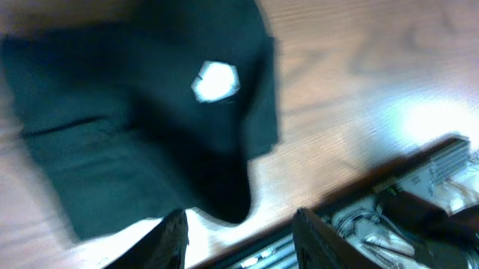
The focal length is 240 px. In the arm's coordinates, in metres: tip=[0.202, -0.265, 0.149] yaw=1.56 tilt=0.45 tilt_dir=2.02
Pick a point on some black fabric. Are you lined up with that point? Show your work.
Black fabric: at (142, 152)
Spot straight below the gripper: (174, 129)
Offset right in the picture ≈ -0.032 m
Offset up in the picture ≈ -0.019 m
Picture right, in the arm's axes = (cos(yaw), sin(yaw)) = (cos(1.56), sin(1.56)) = (0.011, 1.000)
Picture up, in the arm's axes = (-sin(yaw), cos(yaw)) = (-1.000, 0.011)
Move = offset right × picture right + offset up × picture up = -0.032 × (0.011, 1.000) + (-0.019) × (-1.000, 0.011) = (0.019, -0.032) m
Goal = tip + move = (0.202, -0.265) + (0.019, -0.032) = (0.221, -0.297) m
Length of the move = √(0.019² + (-0.032)²) = 0.037 m
Lined up (within 0.02 m)? 0.037 ≥ 0.02, so no
